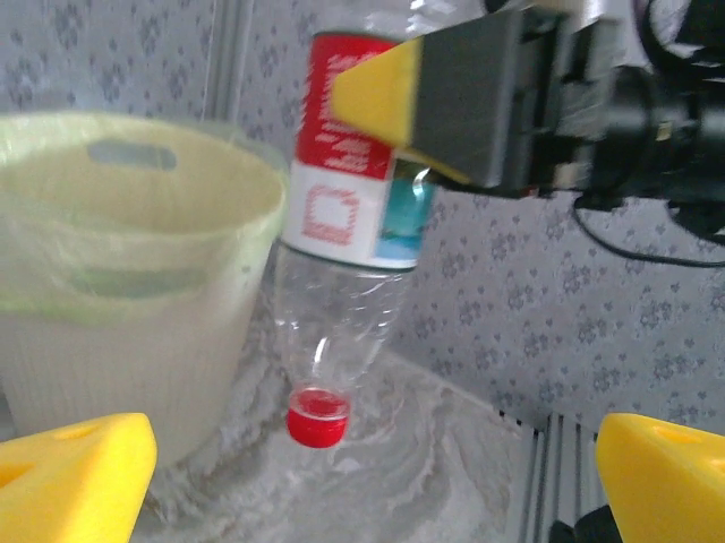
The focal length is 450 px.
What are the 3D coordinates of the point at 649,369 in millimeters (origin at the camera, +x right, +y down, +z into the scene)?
(419, 145, 655)

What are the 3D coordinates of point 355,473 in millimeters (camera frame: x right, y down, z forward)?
(-16, 243, 534)

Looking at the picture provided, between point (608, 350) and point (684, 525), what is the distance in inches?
26.96

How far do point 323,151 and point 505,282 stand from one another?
0.57 m

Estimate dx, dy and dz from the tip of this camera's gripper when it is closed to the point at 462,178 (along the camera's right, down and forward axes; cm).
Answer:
(3.3, -6.9, 6.8)

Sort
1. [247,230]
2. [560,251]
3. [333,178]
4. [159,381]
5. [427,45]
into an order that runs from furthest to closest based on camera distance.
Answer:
[560,251]
[159,381]
[247,230]
[333,178]
[427,45]

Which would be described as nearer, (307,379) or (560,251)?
(307,379)

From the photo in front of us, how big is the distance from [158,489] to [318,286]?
38.7cm

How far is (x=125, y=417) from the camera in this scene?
8.6 cm

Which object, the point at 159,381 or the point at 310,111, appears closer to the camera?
the point at 310,111

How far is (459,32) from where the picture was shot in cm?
14.7

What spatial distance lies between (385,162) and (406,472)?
48.2cm

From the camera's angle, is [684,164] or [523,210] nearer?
[684,164]

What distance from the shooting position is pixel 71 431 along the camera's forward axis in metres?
0.08

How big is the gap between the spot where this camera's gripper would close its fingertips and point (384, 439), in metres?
0.53

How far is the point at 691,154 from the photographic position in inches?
7.42

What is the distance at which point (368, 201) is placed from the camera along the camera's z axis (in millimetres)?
182

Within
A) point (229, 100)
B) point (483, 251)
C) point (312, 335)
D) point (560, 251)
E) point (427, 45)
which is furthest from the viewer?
point (229, 100)

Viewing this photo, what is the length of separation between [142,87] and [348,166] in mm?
604

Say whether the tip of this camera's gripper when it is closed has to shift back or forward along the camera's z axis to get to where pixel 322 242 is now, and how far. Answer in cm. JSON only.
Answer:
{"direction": "forward", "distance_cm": 9.6}

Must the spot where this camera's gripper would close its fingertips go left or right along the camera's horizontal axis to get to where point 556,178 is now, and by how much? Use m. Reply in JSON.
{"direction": "right", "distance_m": 0.071}

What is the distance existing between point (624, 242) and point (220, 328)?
541 mm

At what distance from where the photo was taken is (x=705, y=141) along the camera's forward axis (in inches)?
7.31

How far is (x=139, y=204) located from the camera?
1.714 ft

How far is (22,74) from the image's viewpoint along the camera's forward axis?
49.3 centimetres

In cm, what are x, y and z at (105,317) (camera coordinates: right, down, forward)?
(-18.8, 3.2, 31.6)

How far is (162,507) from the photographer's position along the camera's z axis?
17.24 inches
